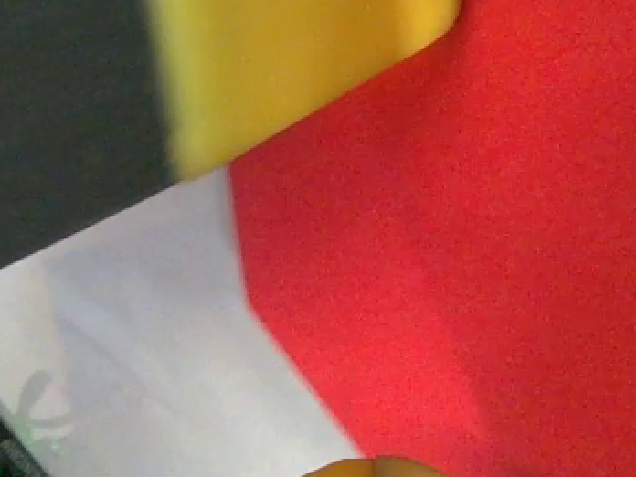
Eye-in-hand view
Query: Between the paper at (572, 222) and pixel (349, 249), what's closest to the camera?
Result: The paper at (572, 222), I think.
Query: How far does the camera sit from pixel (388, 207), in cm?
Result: Looks like 11.0 cm.
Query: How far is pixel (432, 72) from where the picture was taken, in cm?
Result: I'd say 9.5 cm.
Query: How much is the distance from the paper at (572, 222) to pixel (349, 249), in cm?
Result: Just about 4.4 cm.
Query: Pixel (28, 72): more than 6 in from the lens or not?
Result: no
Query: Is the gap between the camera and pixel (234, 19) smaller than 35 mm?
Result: no
